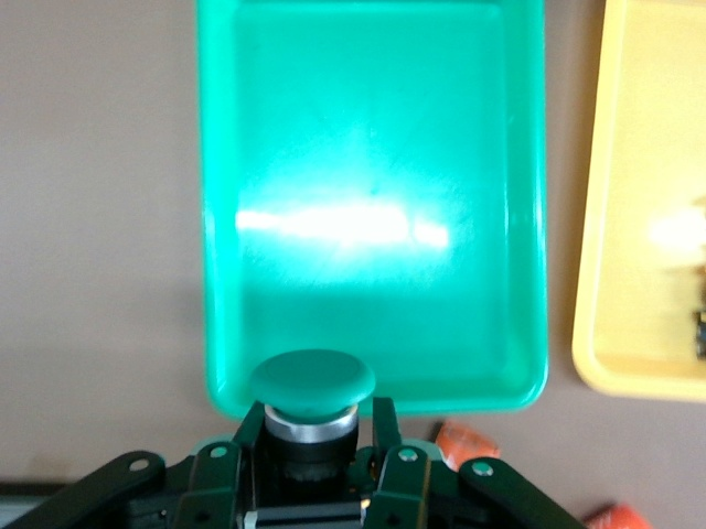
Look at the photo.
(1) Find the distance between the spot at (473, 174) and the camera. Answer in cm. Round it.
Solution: Roughly 34 centimetres.
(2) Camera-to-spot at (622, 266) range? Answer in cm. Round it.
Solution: Roughly 34 centimetres.
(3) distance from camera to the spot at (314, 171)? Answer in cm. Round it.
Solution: Roughly 33 centimetres.
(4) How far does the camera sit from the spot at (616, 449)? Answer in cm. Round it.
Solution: Roughly 35 centimetres.
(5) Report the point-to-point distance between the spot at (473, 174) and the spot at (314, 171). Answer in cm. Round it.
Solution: Roughly 12 centimetres.
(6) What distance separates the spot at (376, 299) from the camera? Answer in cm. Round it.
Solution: Roughly 34 centimetres.
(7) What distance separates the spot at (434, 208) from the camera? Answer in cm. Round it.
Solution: Roughly 34 centimetres.
